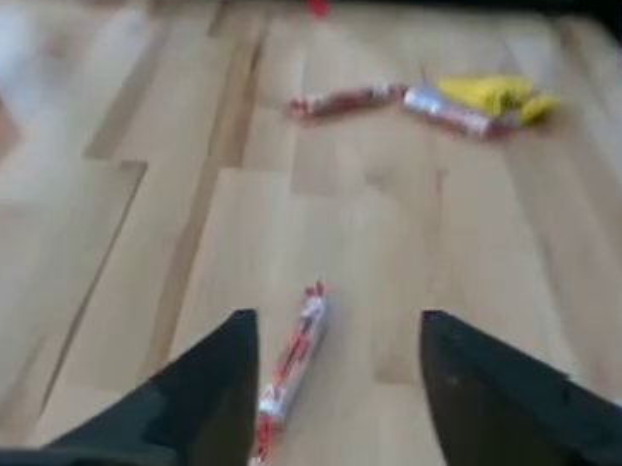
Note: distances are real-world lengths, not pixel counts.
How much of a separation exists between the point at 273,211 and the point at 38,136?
0.17 m

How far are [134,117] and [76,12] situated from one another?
0.638 feet

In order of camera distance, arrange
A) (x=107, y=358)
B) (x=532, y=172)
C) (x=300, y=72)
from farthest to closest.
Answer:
(x=300, y=72)
(x=532, y=172)
(x=107, y=358)

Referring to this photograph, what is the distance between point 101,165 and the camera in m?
0.33

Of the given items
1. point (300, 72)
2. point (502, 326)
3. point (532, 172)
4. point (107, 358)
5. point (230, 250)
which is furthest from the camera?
point (300, 72)

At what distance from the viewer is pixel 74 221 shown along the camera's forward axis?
0.968 feet

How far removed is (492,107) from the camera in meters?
0.38

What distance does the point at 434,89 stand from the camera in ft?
1.32

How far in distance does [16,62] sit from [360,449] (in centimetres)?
38.9

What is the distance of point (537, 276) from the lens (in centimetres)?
28.5

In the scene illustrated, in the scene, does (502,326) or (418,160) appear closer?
(502,326)

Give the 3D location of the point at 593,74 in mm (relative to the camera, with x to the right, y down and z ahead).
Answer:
(229, -129, 457)

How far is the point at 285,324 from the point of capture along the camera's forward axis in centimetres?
25.3

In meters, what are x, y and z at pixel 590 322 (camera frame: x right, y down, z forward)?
(0.131, 0.042, 0.265)

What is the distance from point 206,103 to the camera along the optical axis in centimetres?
39.1

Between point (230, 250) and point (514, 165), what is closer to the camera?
point (230, 250)

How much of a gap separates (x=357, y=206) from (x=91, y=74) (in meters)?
0.24

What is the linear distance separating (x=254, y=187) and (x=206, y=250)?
58 mm

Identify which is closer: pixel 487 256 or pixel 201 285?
pixel 201 285

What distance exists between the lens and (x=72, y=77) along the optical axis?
1.338 feet

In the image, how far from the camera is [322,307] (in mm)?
257

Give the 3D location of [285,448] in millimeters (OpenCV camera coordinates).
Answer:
(-10, 82, 210)

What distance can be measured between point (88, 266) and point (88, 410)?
0.08 metres
